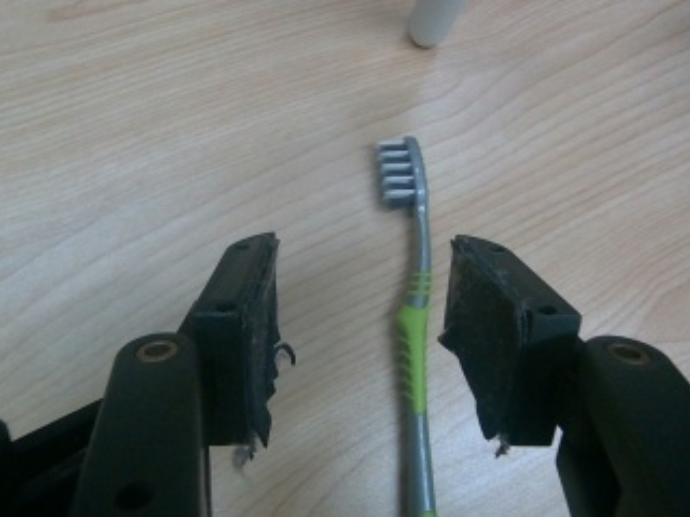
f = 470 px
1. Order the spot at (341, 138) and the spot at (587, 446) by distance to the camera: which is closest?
spot at (587, 446)
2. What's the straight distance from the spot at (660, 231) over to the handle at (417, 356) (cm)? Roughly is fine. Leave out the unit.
13
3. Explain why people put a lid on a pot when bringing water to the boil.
A lid traps heat and steam, so the water boils sooner and uses less energy.
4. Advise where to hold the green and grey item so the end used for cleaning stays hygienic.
By the green grip, not the bristles
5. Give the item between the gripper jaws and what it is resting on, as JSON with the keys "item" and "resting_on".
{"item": "toothbrush", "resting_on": "wood-grain surface"}
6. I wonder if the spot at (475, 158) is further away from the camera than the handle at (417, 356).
Yes.
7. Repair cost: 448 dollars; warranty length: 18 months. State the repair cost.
The repair cost is 448 dollars.
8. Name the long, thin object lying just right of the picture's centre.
A toothbrush
